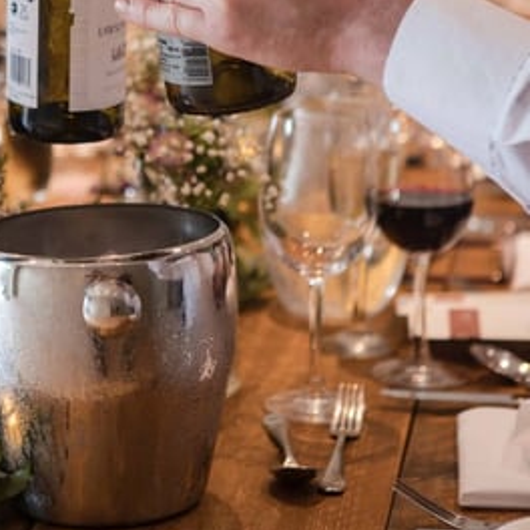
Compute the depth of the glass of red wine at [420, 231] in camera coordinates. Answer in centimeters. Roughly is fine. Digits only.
191
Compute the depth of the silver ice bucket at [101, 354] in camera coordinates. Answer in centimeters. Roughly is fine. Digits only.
157
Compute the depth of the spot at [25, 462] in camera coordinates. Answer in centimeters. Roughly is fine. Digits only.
159
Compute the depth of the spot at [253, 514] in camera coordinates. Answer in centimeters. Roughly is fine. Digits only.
161
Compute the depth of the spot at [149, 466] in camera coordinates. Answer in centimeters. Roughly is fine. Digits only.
159
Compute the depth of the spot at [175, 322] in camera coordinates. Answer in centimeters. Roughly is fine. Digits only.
158
